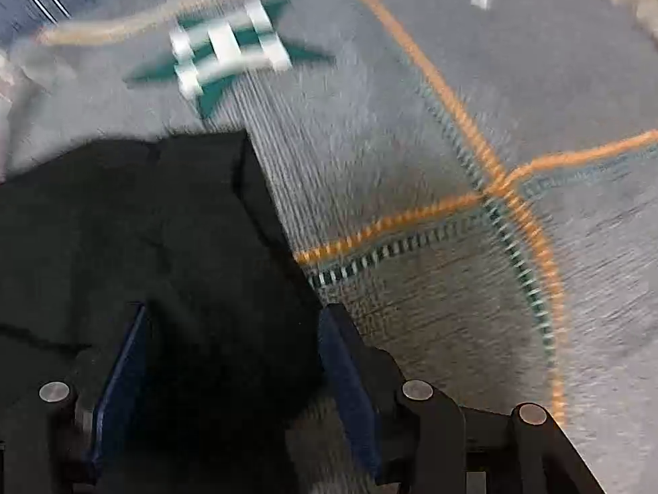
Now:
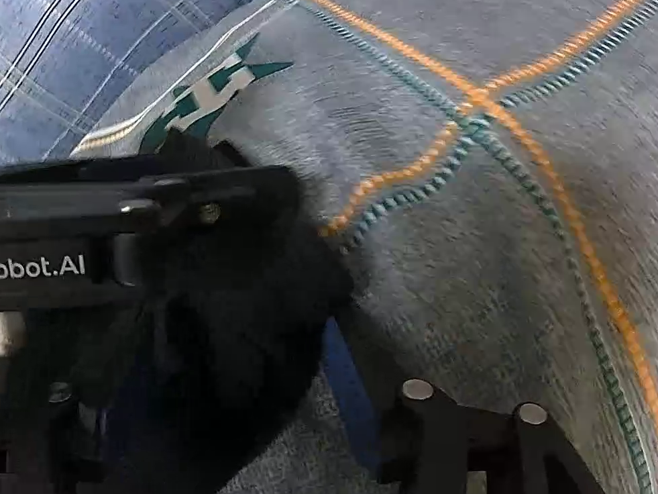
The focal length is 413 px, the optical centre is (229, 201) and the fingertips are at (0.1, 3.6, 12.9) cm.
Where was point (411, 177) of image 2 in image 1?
[425, 225]
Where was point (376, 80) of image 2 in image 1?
[412, 113]
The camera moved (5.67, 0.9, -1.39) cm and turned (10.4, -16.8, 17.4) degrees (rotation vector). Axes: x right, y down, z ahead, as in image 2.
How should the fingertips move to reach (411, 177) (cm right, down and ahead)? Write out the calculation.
In image 1: (425, 225)
Lens distortion: large, but it has little effect on this depth
Corrected for the turn = (425, 225) rotated by (-10.4, 16.8, -17.4) degrees = (617, 219)
Shift in x = 617 - 411 = 206 px
Pixels from centre = 617 - 229 = 388 px
Depth = (focal length * move right - pixels from centre * move ahead) / shift = (413 * 5.67 - 388 * (-1.39)) / 206 = (2341.71 - (-539.32)) / 206 = 2881.03 / 206 = 14.0 cm
Right of the camera: about 6.6 cm
Down from the camera: about -0.9 cm
From the fingertips = (right, down, depth) - fingertips = (6.6, -0.9, 14.0) - (0.1, 3.6, 12.9) = (6.5, -4.5, 1.1) cm
Between the fingers? no
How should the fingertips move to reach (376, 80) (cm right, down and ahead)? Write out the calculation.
In image 1: (412, 113)
Lens distortion: large, but it has little effect on this depth
Corrected for the turn = (412, 113) rotated by (-10.4, 16.8, -17.4) degrees = (539, 102)
Shift in x = 539 - 376 = 163 px
Pixels from centre = 539 - 229 = 310 px
Depth = (focal length * move right - pixels from centre * move ahead) / shift = (413 * 5.67 - 310 * (-1.39)) / 163 = (2341.71 - (-430.9)) / 163 = 2772.61 / 163 = 17.0 cm
Right of the camera: about 6.5 cm
Down from the camera: about -5.4 cm
From the fingertips = (right, down, depth) - fingertips = (6.5, -5.4, 17.0) - (0.1, 3.6, 12.9) = (6.4, -9.0, 4.1) cm
Between the fingers? no
